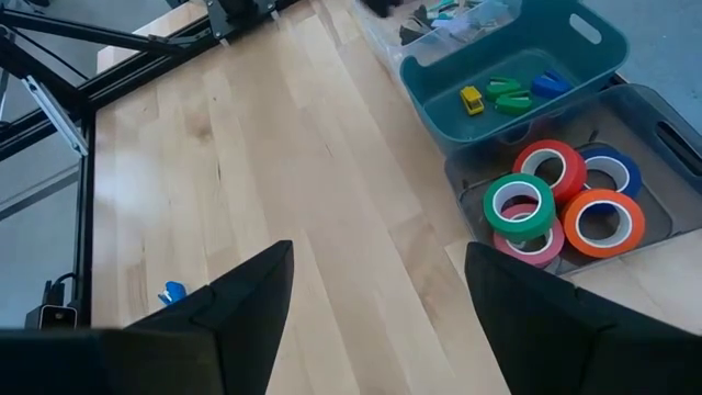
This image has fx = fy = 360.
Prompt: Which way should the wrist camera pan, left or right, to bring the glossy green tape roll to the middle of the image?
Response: right

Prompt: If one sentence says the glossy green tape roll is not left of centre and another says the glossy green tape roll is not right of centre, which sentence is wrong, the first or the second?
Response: the second

